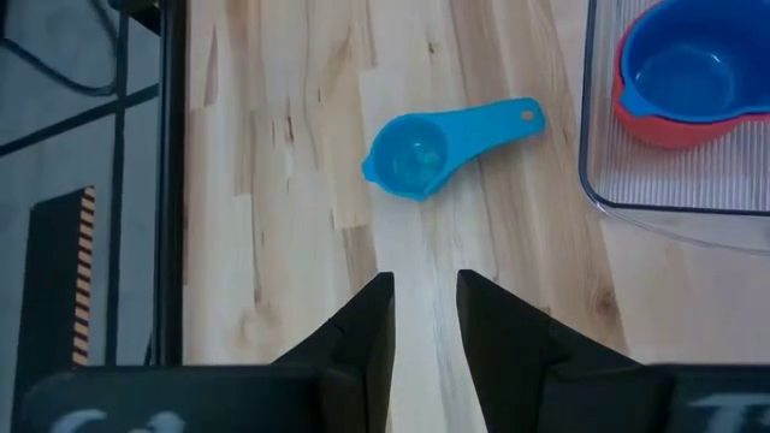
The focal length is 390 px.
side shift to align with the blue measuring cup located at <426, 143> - Right: 0.020 m
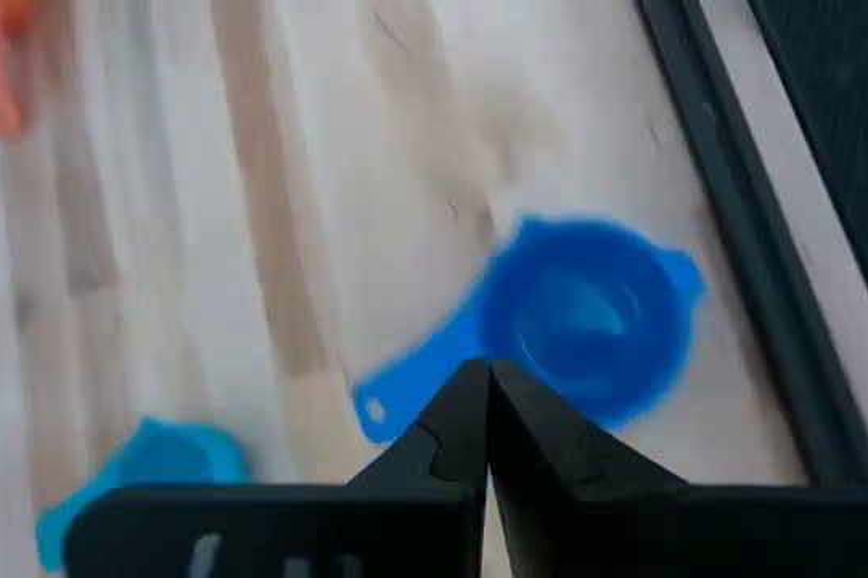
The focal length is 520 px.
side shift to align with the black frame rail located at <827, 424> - Right: 0.139 m
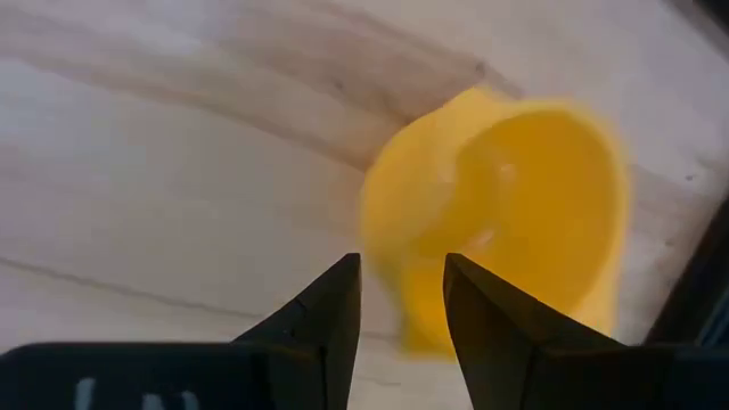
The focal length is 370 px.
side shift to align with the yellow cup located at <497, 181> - Right: 0.036 m
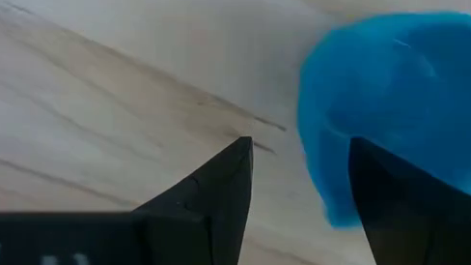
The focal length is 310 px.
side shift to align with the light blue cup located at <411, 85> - Right: 0.043 m
